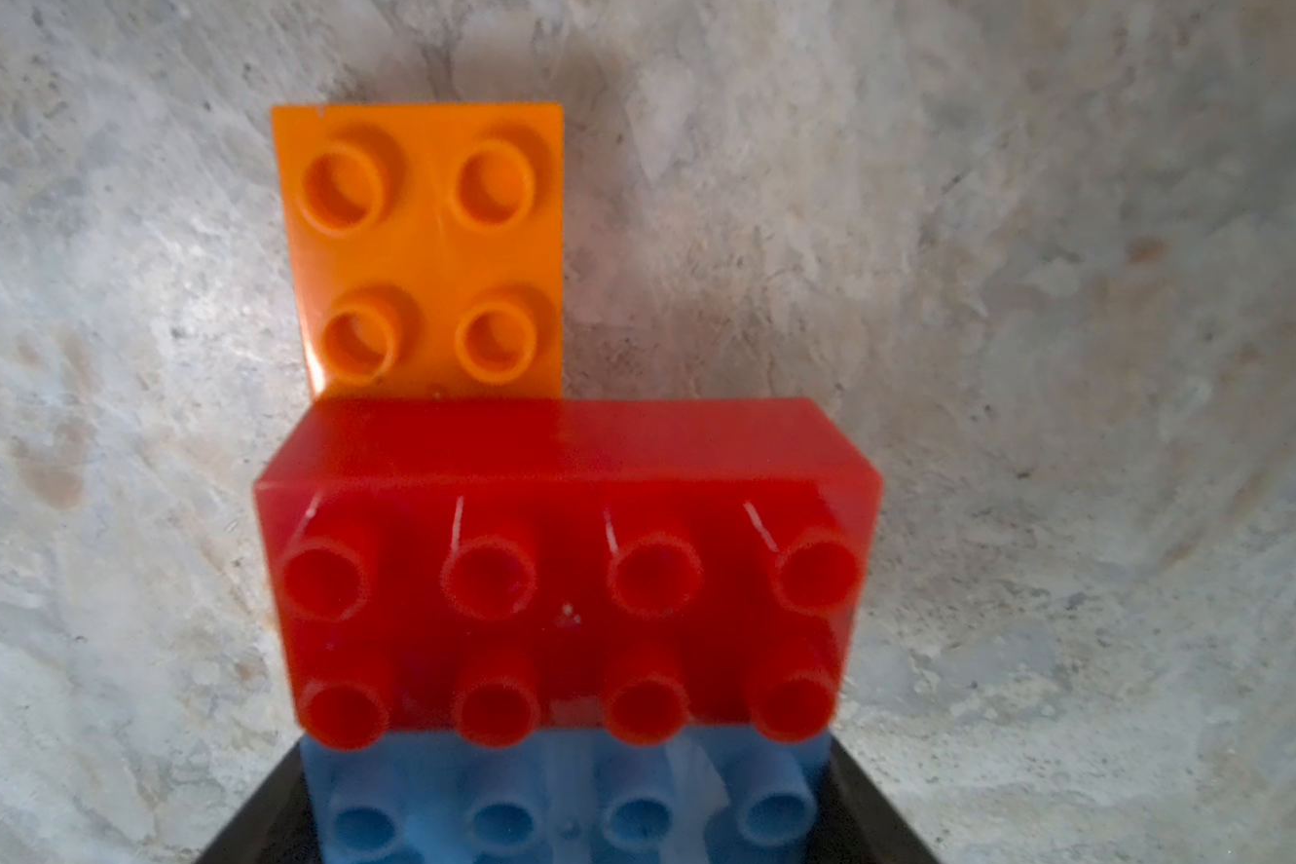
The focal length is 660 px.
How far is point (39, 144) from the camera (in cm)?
8.7
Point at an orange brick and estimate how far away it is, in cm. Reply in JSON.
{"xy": [421, 191], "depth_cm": 6.9}
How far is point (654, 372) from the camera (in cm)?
10.0
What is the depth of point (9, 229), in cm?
9.1
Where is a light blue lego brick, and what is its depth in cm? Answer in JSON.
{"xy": [408, 837], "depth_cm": 7.7}
